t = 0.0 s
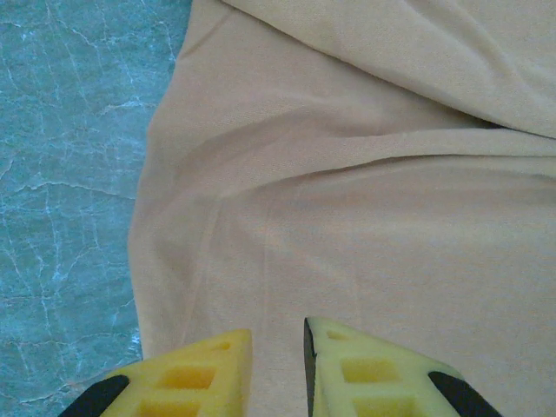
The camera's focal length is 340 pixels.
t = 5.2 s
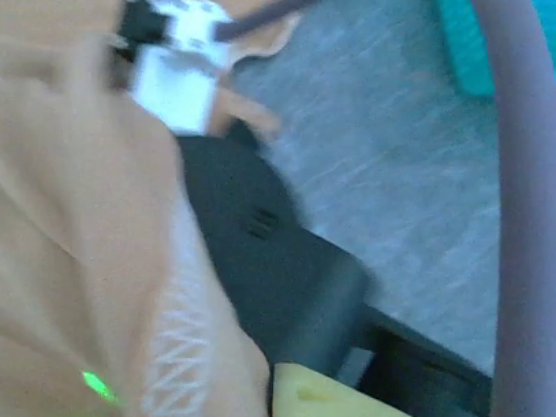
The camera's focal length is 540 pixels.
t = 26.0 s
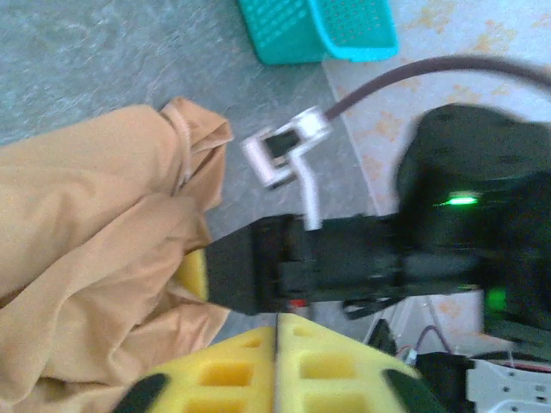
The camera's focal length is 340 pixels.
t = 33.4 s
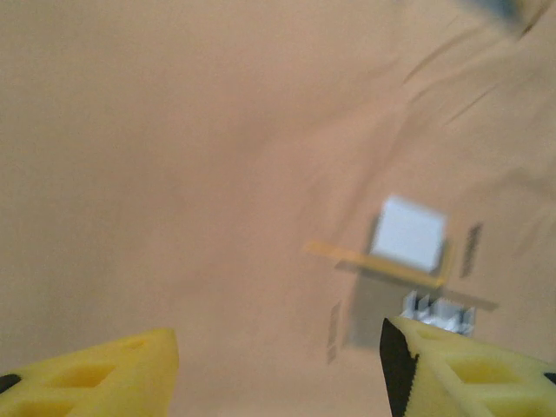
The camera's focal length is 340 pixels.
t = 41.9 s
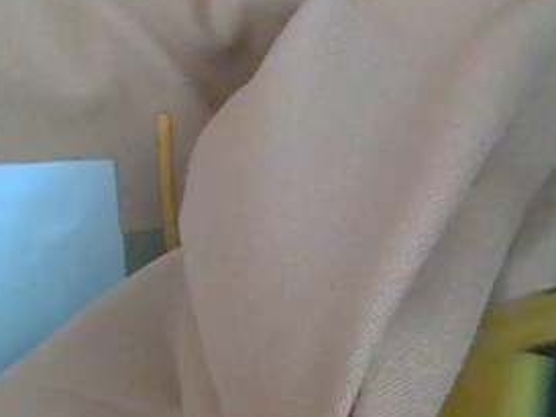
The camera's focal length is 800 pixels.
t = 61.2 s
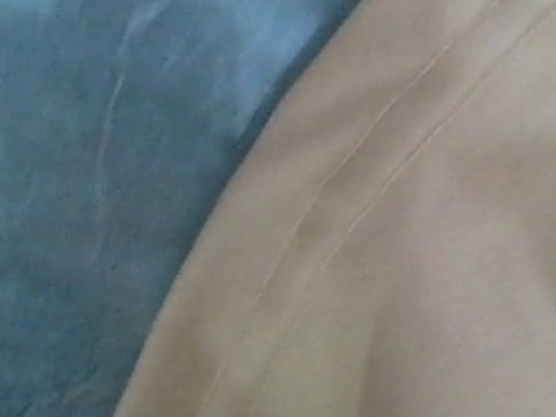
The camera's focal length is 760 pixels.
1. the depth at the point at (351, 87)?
around 96mm
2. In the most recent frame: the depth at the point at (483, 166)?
around 100mm
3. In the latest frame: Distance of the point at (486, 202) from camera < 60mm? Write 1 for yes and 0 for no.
0
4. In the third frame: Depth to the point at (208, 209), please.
around 324mm
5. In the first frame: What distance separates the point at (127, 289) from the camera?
around 162mm
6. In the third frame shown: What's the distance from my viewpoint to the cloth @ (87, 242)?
around 194mm
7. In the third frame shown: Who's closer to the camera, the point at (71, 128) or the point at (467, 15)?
the point at (71, 128)
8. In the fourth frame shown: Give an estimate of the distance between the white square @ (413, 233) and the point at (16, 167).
around 249mm
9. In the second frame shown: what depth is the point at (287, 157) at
around 412mm
